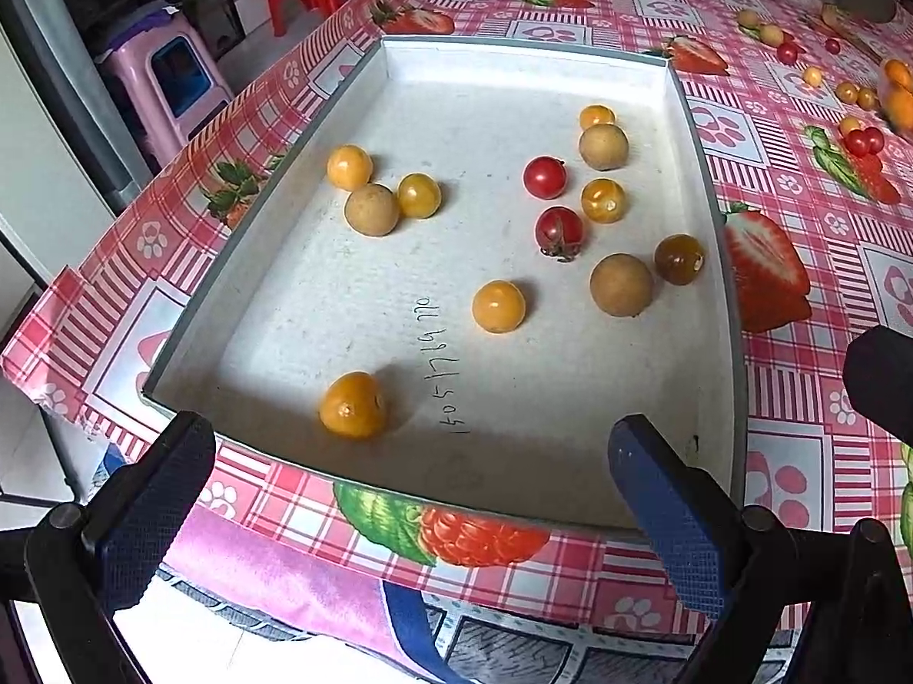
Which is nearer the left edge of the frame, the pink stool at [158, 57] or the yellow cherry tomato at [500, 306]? the pink stool
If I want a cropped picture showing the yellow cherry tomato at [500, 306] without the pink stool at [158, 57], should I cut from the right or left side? left
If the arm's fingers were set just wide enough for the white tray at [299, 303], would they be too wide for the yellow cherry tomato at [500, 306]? yes
